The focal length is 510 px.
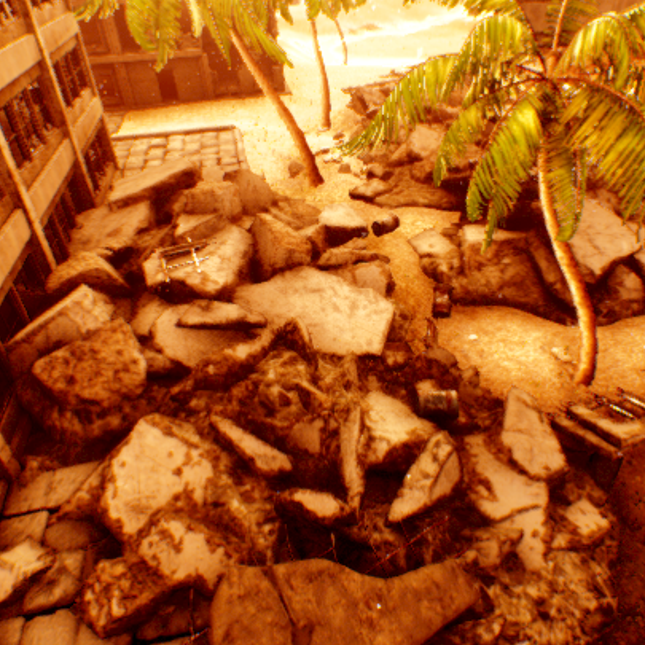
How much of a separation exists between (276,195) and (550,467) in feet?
44.9

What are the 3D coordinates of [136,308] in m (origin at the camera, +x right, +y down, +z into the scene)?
(-4.45, -0.43, 12.53)

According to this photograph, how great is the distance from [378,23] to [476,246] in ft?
210

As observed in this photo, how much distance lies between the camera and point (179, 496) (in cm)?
909

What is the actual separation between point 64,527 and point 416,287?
10.2 metres

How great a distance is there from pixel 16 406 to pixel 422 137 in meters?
16.5

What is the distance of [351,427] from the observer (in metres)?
9.53

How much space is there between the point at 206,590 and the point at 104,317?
555 cm

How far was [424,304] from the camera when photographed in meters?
14.7

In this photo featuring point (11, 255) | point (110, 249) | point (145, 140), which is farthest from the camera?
point (145, 140)

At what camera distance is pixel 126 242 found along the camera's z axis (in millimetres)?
13795

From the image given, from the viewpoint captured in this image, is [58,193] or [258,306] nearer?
[258,306]

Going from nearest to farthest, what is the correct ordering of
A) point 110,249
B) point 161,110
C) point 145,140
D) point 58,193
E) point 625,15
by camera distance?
1. point 625,15
2. point 110,249
3. point 58,193
4. point 145,140
5. point 161,110

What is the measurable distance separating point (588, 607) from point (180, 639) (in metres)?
6.39

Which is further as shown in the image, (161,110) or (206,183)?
(161,110)

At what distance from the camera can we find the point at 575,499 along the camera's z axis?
968cm

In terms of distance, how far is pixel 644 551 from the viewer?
9.31 metres

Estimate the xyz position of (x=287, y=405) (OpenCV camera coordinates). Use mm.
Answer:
(-662, 1556, 10328)

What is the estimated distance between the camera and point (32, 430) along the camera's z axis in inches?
444

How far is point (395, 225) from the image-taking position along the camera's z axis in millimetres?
16655

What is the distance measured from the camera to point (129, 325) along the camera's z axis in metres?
11.3

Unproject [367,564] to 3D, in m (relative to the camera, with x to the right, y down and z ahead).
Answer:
(0.74, 3.81, 8.65)

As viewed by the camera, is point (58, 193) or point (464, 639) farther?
point (58, 193)
